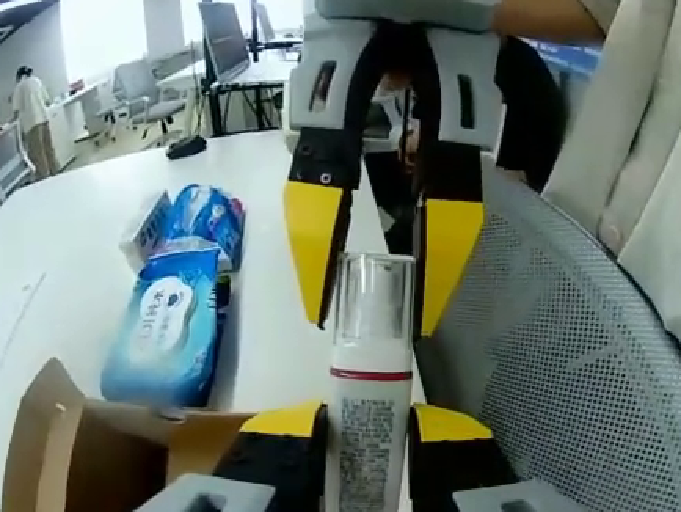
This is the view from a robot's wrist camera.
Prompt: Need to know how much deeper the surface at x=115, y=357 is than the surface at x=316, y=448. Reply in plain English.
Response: by 16.8 cm

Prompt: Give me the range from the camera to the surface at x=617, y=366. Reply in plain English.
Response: Close to 14.9 cm.

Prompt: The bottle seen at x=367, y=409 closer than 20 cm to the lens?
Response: Yes

